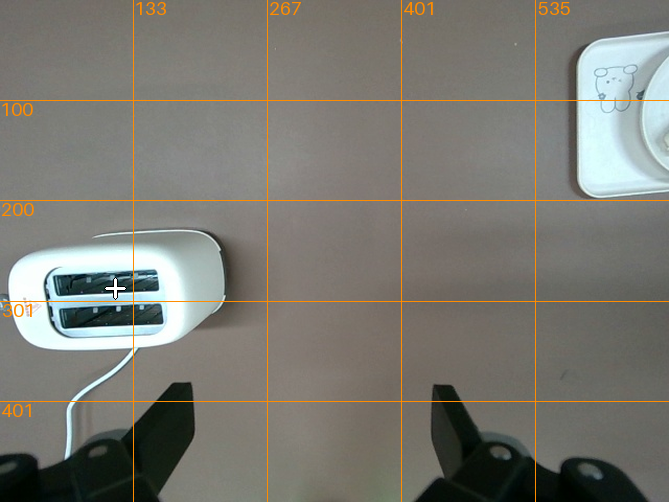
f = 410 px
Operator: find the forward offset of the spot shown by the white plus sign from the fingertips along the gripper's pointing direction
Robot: approximately 13.6 inches
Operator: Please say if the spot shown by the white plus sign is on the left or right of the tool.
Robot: left
